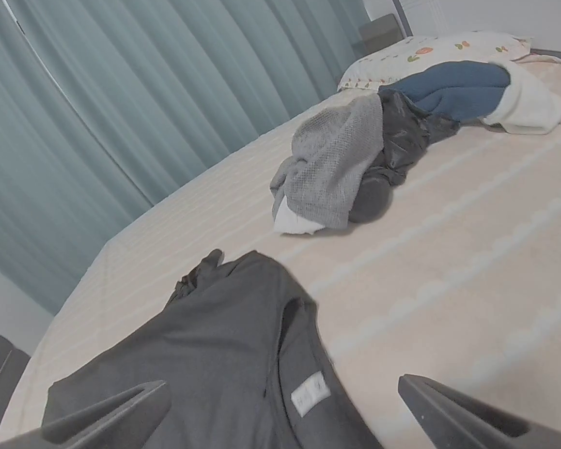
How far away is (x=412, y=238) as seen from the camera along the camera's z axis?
0.810 ft

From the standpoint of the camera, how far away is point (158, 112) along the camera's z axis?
1263mm

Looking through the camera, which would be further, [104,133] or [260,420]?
[104,133]

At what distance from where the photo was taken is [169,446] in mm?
171

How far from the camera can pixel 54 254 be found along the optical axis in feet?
5.090

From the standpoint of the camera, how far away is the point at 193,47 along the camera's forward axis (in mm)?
1139

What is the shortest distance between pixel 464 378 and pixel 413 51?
85.0 cm

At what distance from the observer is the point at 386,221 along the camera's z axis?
28.8cm

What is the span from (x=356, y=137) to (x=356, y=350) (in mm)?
238

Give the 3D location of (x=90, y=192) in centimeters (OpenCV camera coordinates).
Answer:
(-123.4, -24.4, 139.8)

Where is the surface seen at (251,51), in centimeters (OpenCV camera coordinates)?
(-14.8, -91.7, 119.8)

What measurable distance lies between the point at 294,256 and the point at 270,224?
0.115 metres

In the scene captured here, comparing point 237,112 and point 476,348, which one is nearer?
point 476,348

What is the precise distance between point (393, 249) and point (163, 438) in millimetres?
308

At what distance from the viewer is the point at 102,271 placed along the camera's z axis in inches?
33.48

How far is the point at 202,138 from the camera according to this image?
1.360 m

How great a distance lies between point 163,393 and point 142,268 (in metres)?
0.612

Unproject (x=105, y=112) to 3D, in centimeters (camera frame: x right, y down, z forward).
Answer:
(-98.7, -66.7, 121.0)

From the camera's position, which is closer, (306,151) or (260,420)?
(260,420)

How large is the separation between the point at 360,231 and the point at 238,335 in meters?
0.187

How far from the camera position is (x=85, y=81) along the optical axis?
1.108m

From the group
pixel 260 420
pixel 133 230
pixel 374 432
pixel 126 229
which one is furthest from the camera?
pixel 126 229

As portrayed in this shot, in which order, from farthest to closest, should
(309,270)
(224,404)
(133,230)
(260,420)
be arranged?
1. (133,230)
2. (309,270)
3. (224,404)
4. (260,420)
